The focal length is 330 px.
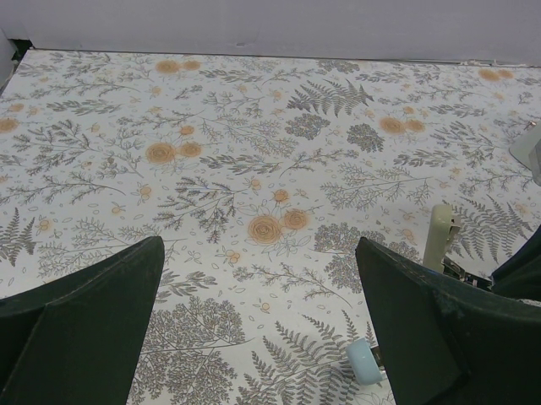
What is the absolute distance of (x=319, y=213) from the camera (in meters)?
0.42

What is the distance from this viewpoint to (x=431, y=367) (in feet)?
0.28

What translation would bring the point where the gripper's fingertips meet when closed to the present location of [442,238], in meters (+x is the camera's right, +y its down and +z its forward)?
(0.158, 0.011, 0.140)

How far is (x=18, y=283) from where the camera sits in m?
0.34

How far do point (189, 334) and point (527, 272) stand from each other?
320 millimetres

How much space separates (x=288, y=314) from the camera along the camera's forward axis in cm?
34.2

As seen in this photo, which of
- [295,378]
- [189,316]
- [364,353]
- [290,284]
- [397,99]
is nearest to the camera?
[364,353]

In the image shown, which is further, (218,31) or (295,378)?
(218,31)

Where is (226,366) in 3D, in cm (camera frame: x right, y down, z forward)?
(-3.5, 15.1, 30.8)

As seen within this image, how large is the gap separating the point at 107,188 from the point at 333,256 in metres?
0.29

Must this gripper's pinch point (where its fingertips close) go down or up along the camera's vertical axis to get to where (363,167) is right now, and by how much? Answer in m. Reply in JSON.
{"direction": "up", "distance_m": 0.072}

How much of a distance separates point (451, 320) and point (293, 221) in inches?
13.04

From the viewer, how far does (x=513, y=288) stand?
31.4 centimetres

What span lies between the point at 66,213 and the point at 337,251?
0.32m

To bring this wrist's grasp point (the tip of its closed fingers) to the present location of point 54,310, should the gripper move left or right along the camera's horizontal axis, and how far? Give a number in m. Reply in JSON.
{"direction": "left", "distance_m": 0.045}

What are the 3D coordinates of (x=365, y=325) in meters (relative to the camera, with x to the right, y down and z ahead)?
(0.105, 0.124, 0.342)

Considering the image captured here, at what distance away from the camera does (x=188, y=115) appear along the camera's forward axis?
19.70 inches

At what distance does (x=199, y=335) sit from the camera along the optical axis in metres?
0.32

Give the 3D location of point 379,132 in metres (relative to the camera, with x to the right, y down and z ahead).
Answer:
(0.179, -0.113, 0.515)

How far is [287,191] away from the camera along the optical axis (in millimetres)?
434

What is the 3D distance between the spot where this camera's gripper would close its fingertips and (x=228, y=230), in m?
0.25

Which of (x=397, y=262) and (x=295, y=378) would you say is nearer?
(x=397, y=262)

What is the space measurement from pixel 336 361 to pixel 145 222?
25.7cm

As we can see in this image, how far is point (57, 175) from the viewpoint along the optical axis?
0.42 meters

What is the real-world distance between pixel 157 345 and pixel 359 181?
318 millimetres

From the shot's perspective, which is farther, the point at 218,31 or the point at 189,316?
the point at 218,31

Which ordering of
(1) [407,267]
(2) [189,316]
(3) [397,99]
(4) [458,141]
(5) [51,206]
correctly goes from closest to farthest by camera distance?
(1) [407,267], (2) [189,316], (5) [51,206], (4) [458,141], (3) [397,99]
